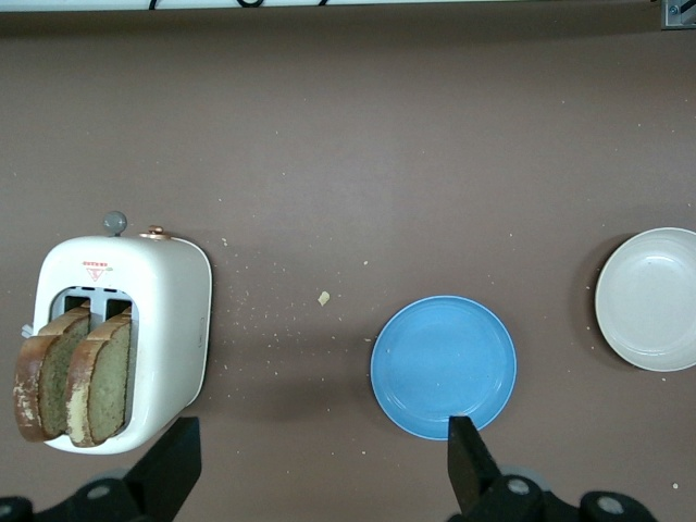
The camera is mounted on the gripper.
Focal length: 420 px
camera depth of the slices at (74, 374) ... 13.7 inches.
camera depth of point (585, 126) ... 22.9 inches.
camera depth of point (293, 38) ... 22.4 inches.
camera depth of point (356, 251) ... 22.9 inches.
